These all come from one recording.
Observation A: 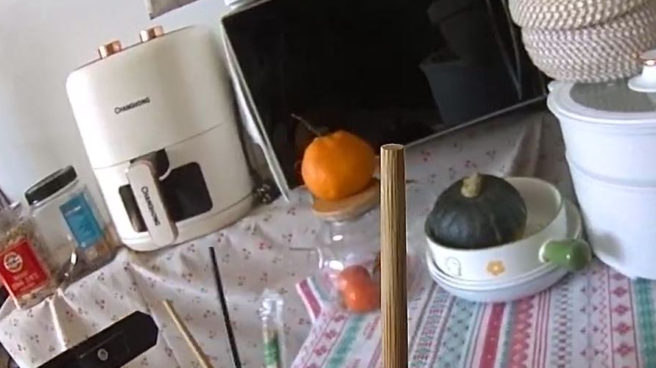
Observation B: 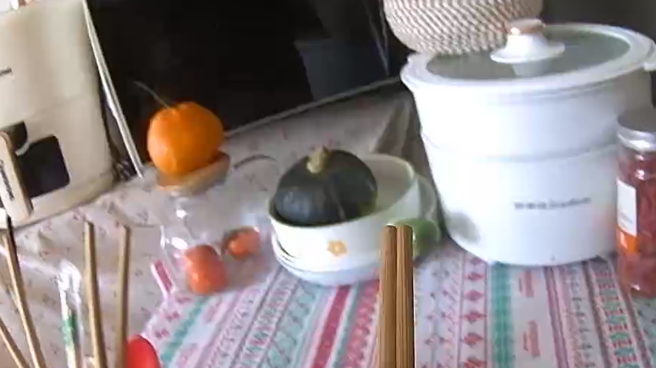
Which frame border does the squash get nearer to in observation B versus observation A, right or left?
Left.

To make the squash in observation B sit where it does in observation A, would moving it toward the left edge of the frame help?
No.

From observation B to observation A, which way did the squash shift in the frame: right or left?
Right.

